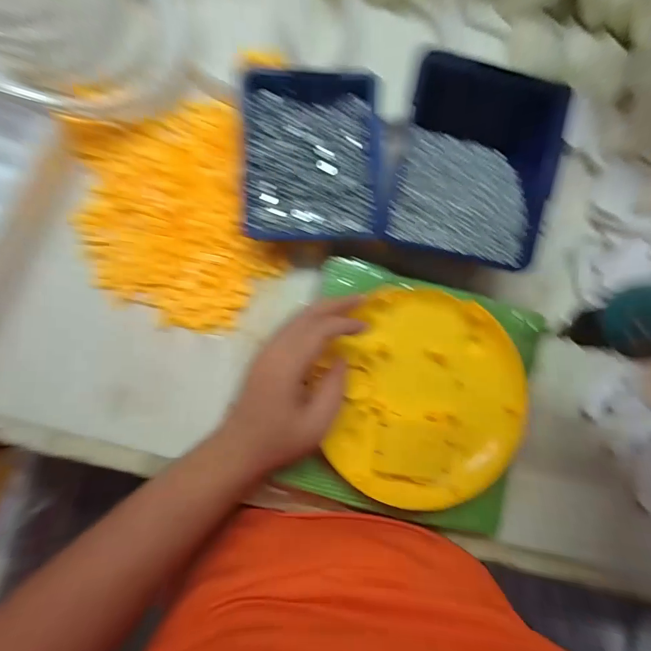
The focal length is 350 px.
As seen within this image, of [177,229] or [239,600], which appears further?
[177,229]

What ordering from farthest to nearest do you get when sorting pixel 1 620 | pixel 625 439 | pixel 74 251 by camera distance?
pixel 625 439, pixel 74 251, pixel 1 620

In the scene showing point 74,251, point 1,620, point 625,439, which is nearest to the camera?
point 1,620

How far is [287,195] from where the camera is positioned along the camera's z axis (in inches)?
12.03

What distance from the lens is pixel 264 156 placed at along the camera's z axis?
0.977 feet

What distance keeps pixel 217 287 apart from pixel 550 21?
445mm

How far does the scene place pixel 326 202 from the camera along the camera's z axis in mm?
310

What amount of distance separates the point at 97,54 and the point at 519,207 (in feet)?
1.419

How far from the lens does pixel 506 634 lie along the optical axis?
0.234 metres

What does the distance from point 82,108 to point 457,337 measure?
1.268 feet

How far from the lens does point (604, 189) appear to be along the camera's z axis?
1.245 ft

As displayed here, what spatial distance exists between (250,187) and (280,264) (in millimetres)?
74

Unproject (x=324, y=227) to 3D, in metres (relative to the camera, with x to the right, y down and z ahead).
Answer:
(-0.001, -0.088, 0.308)

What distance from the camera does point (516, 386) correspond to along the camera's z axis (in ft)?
0.999

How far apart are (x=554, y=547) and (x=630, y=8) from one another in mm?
538

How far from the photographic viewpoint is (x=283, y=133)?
30.2 cm

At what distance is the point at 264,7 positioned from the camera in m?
0.340

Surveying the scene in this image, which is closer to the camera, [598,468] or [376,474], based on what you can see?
[376,474]

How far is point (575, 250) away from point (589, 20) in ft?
0.805

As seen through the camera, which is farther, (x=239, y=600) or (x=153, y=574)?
(x=153, y=574)

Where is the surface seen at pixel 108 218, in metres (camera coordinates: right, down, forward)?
(-0.197, -0.097, 0.314)

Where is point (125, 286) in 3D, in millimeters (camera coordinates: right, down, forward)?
(-181, -35, 312)

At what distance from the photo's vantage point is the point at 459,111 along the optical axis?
0.378 meters
